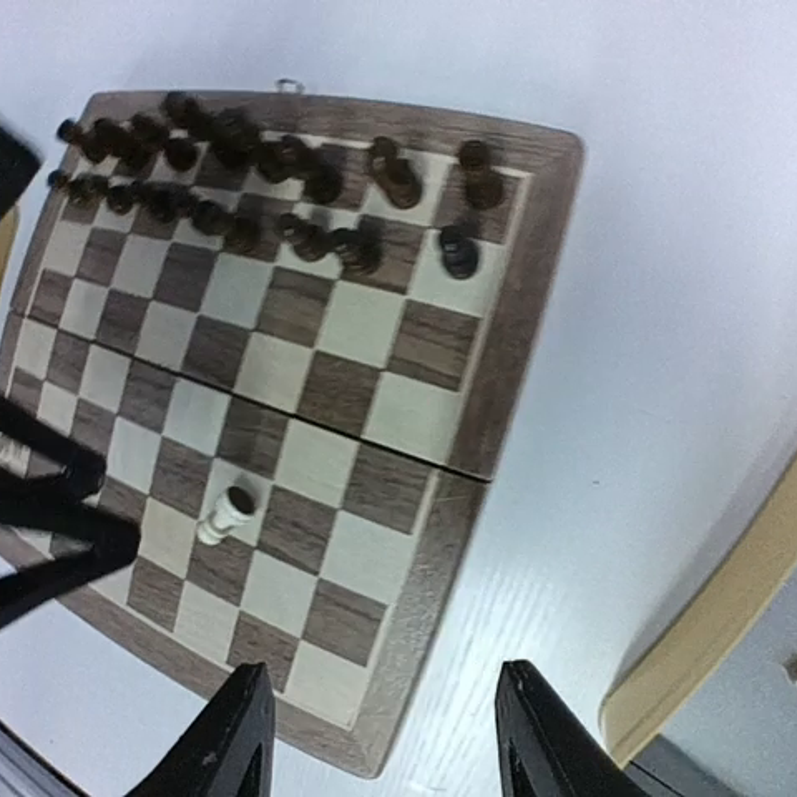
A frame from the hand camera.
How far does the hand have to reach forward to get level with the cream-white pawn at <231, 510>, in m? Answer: 0.126 m
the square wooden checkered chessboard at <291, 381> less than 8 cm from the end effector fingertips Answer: No
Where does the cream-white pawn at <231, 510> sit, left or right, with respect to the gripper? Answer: Left
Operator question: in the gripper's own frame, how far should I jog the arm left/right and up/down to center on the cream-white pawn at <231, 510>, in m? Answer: 0.063 m left, 0.056 m down
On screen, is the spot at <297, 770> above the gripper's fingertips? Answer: No
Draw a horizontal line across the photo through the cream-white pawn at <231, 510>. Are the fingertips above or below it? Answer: Below
